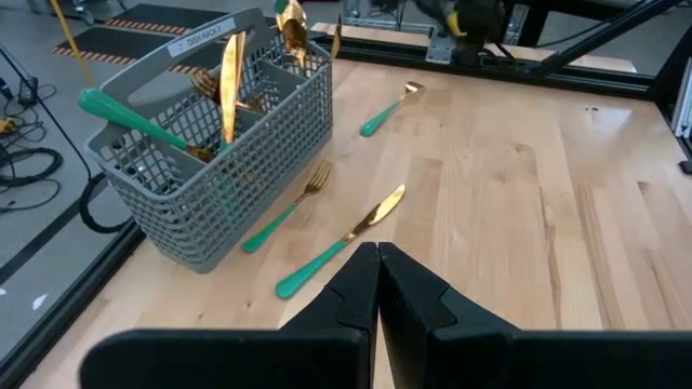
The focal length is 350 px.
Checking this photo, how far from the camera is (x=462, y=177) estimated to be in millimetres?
515

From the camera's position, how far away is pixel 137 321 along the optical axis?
36.8 cm

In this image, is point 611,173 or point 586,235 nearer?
point 586,235

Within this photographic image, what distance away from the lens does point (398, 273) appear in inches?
3.25

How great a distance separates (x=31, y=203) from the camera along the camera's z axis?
1.608 metres

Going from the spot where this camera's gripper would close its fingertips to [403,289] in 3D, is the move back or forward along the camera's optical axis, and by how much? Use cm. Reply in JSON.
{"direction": "back", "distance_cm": 3.3}

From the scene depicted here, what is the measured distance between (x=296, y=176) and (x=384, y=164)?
0.133 m

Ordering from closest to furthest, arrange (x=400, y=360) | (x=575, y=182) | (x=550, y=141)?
(x=400, y=360) < (x=575, y=182) < (x=550, y=141)

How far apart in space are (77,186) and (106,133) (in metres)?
1.754

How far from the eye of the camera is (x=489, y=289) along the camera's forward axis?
0.391 meters

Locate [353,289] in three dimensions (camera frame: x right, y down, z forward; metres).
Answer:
(0.001, 0.019, 0.072)

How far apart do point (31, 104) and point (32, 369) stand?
254.0 centimetres

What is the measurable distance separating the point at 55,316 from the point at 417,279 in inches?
17.17

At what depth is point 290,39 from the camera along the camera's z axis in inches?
19.49

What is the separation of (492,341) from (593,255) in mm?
477

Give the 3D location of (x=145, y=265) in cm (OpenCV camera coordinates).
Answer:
(-24.3, 8.1, 41.6)

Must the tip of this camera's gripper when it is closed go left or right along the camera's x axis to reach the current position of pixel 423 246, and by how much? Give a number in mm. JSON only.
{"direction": "right", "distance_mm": 82}

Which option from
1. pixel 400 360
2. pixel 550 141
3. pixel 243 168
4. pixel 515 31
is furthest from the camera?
pixel 515 31

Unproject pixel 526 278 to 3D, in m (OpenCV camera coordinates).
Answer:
(0.204, 0.092, 0.400)

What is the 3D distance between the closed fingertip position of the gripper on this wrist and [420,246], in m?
0.332

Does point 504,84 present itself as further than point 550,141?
Yes

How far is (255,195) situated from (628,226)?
1.590 ft

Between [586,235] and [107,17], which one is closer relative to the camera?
[586,235]

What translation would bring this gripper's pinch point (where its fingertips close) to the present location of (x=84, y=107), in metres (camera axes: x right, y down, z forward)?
(-0.233, -0.096, 0.183)

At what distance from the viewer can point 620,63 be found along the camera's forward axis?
763 mm

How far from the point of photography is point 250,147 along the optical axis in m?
0.379

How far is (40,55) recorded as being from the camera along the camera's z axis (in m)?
2.555
